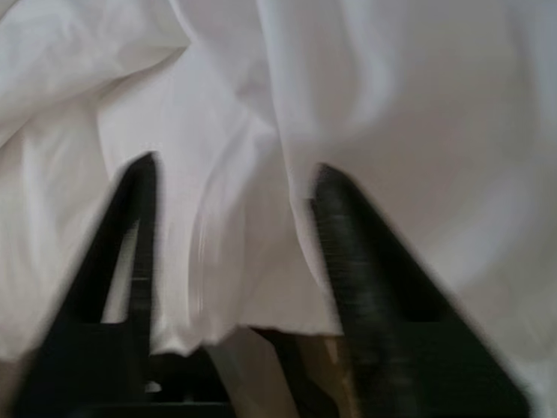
**depth from camera for pixel <28, 170>**
Maybe 0.255 meters.

**Pixel <61, 220> is how far from the camera?**
It's about 0.262 meters away.

**Guess how far pixel <4, 251> is from the lens.**
Somewhere near 0.275 meters.

**Work out how far pixel <293, 100> is from the camera's viewpoint.**
Maybe 0.140 meters.

**How far back from the lens is pixel <135, 58>?**
Maybe 0.209 meters.

**Which one is more in the foreground, pixel <124, 11> or pixel <330, 92>?**
That's pixel <330, 92>.

**Work out how far pixel <135, 58> is from pixel <293, 100>.**
Estimated: 0.103 meters.

**How long would a straight line from pixel <28, 170> to pixel <61, 220> be?**
It's about 0.033 meters.

